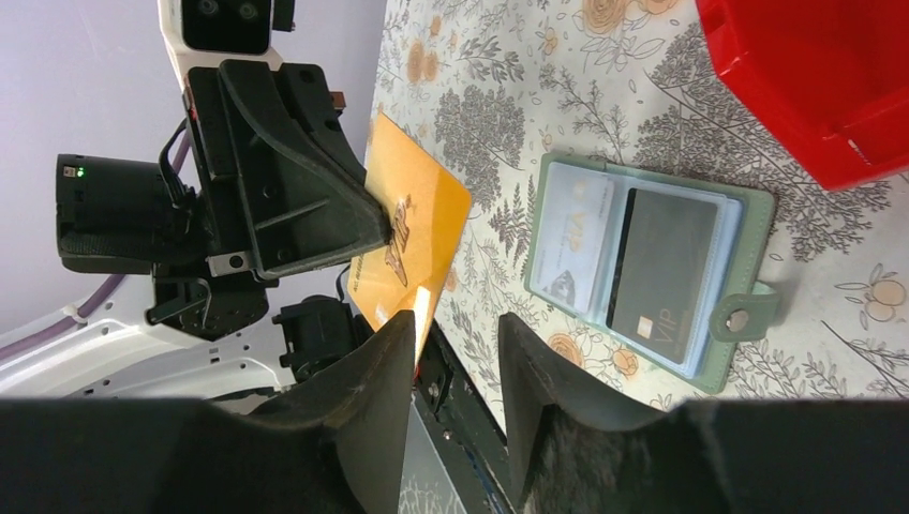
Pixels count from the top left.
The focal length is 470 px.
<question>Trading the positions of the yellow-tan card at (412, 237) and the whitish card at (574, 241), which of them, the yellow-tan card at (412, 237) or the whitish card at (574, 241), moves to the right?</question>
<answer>the yellow-tan card</answer>
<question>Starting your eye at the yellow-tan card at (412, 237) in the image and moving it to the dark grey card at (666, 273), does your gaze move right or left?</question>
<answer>right</answer>
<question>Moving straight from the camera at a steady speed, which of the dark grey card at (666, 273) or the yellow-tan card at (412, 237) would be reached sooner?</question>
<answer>the yellow-tan card</answer>
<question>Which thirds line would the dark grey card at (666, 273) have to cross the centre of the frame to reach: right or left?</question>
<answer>left</answer>
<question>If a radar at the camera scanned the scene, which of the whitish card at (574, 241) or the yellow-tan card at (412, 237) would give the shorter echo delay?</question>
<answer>the yellow-tan card</answer>
